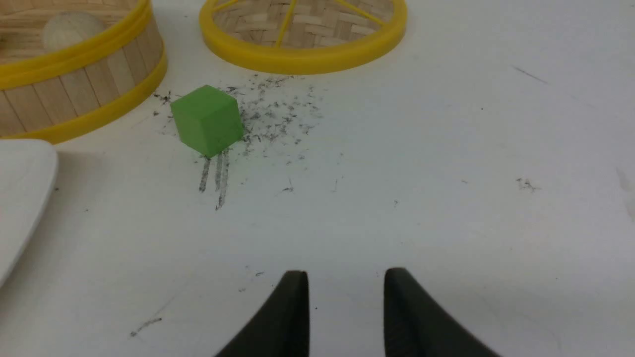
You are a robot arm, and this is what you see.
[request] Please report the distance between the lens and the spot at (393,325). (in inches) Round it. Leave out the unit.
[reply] 4
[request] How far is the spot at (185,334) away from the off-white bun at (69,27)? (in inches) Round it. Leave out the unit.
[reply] 11
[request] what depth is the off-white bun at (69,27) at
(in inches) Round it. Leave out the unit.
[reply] 14
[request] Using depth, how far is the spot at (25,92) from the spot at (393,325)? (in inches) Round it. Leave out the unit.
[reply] 13
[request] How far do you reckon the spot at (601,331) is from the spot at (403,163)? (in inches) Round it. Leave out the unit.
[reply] 6
